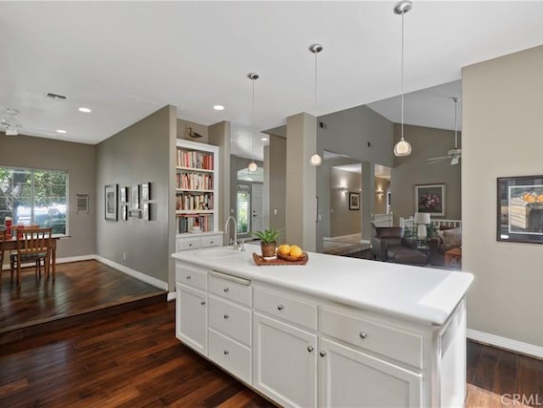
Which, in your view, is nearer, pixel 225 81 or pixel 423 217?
pixel 225 81

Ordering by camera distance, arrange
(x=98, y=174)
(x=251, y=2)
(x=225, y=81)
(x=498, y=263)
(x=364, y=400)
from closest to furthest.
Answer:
(x=364, y=400)
(x=251, y=2)
(x=498, y=263)
(x=225, y=81)
(x=98, y=174)

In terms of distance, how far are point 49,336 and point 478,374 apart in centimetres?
401

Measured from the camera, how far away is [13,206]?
5.70 meters

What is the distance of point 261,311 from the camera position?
184cm

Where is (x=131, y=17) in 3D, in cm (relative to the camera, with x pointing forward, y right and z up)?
(217, -107, 143)

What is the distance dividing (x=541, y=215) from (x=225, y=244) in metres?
4.11

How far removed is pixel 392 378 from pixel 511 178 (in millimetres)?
2332

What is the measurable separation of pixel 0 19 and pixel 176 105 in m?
2.02

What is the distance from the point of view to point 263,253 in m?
2.24

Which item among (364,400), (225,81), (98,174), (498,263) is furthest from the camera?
(98,174)

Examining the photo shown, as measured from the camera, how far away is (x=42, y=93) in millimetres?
3650

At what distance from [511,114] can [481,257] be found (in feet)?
4.49

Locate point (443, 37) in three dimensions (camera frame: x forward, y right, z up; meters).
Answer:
(2.37, 1.45, 1.40)

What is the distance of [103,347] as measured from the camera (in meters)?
2.71

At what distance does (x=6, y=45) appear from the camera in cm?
255

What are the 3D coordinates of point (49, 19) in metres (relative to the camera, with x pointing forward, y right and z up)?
(2.20, -1.72, 1.43)

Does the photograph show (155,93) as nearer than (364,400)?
No

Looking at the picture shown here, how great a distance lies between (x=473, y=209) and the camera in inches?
109

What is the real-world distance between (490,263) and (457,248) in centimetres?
335

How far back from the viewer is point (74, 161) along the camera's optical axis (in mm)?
6360

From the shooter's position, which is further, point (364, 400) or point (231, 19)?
point (231, 19)

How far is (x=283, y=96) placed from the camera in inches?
148
